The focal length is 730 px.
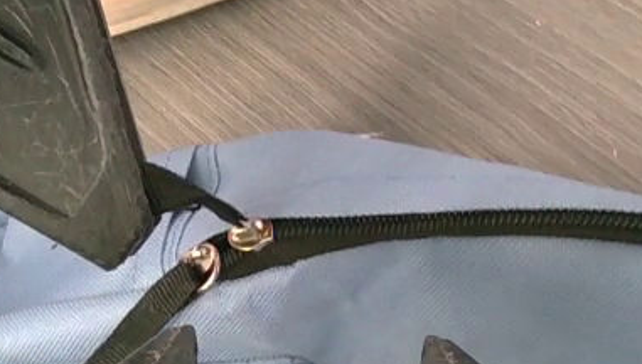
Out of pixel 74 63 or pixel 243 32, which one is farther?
pixel 243 32

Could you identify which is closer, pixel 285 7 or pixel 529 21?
pixel 529 21

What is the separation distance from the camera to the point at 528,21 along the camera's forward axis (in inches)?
13.23

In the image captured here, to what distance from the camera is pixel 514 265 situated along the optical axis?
0.23 m

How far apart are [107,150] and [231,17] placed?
0.26m

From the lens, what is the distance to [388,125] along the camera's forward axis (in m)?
0.34

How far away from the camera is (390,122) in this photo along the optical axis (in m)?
0.34

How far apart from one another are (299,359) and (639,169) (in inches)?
6.66

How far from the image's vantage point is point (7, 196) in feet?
0.41

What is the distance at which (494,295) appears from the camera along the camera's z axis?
9.30 inches

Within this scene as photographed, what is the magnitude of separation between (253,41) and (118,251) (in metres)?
0.25

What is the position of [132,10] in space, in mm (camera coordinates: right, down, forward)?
(-91, -81, 363)

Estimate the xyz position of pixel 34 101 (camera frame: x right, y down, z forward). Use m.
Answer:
(-0.048, -0.013, 0.125)

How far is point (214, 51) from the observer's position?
37.8 cm

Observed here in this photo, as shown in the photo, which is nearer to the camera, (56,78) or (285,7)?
(56,78)

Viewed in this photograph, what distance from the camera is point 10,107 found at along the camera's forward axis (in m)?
0.12

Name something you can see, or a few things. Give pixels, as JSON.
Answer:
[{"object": "main zipper", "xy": [610, 236]}]

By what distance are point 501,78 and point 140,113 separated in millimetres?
179
